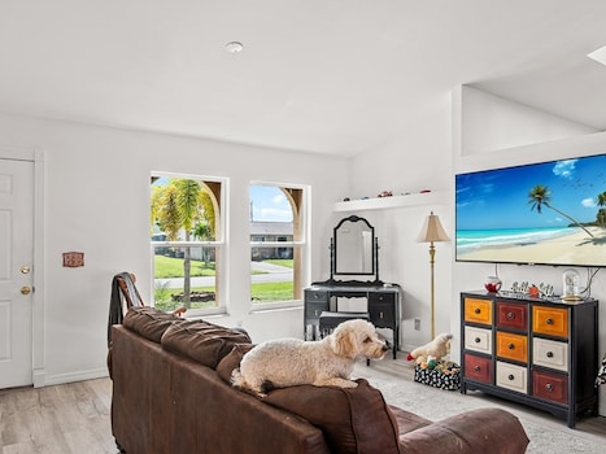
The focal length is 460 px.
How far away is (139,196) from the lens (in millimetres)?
4469

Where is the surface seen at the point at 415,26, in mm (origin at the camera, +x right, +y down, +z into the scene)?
(799, -1421, 3313)

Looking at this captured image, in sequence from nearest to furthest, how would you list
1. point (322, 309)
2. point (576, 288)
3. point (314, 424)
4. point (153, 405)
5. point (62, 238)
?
point (314, 424) → point (153, 405) → point (576, 288) → point (62, 238) → point (322, 309)

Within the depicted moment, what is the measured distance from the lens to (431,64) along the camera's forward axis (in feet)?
12.7

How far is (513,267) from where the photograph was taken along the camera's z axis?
3.91 m

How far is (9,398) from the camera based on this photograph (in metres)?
3.57

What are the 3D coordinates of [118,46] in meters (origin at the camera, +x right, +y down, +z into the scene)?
(-1.28, -1.25, 3.18)

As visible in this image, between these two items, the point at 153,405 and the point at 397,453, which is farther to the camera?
the point at 153,405

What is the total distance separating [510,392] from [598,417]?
60cm

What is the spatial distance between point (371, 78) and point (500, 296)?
2.13 meters

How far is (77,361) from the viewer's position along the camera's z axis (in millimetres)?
4059

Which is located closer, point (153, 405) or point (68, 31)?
point (153, 405)

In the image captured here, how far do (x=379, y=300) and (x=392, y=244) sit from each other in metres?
0.88

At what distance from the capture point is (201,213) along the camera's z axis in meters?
5.04

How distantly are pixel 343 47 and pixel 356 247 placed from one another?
2.73 m

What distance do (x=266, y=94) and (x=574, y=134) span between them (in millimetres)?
3640

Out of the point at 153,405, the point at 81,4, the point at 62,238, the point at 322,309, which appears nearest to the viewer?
the point at 153,405

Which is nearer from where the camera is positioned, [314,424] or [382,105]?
[314,424]

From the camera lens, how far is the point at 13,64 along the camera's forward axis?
3.22 m

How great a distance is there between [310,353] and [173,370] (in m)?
0.75

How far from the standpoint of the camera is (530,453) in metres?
2.73

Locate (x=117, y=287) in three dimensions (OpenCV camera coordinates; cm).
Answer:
(-164, 53, 396)

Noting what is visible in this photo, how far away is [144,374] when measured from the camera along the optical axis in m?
2.22
